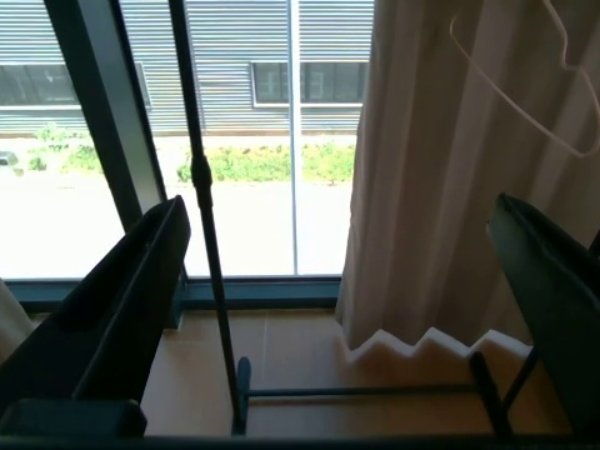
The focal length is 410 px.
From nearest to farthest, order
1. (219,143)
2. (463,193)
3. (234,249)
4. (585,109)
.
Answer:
(585,109) < (463,193) < (219,143) < (234,249)

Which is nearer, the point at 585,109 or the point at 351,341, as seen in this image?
the point at 585,109

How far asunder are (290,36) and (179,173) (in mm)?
536

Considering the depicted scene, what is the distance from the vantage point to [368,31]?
1.02 m

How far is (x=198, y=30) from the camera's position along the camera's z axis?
1021 millimetres

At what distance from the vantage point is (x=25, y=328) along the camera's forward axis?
1.35m

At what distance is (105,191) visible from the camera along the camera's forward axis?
1.32 m

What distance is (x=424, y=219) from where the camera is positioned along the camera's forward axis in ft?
3.48

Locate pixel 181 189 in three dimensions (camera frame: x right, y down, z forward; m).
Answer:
(-0.377, -0.115, 1.319)

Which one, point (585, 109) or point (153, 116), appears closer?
point (585, 109)

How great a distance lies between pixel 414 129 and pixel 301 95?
1.149ft

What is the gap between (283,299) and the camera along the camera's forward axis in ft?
4.96

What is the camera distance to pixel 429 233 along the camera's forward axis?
1.07m

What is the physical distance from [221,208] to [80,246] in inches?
21.15

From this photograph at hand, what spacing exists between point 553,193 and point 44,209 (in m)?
1.52

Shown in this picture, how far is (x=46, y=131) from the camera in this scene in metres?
1.18

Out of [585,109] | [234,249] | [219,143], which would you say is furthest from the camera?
[234,249]

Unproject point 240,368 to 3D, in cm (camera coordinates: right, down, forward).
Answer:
(-19.2, 46.3, 132.7)

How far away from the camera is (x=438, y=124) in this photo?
0.90 metres

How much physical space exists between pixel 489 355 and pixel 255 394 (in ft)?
2.63

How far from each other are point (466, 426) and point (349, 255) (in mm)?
622

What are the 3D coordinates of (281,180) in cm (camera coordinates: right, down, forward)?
(-5.7, -14.1, 129.6)

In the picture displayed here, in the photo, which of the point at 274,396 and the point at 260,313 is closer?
the point at 274,396
